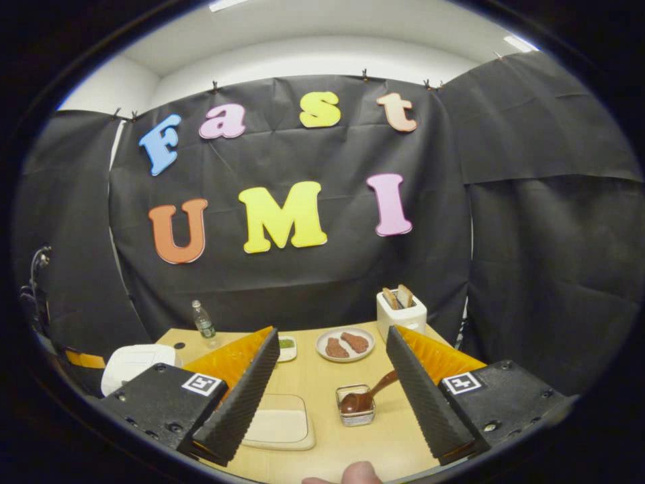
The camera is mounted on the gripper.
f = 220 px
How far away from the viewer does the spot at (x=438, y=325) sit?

968mm

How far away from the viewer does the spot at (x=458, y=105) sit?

809mm

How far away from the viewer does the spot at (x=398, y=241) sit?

927mm

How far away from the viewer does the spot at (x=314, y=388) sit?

459mm

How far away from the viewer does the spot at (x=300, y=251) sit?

897mm

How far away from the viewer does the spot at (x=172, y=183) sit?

809mm

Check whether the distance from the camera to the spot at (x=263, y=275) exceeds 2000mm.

no

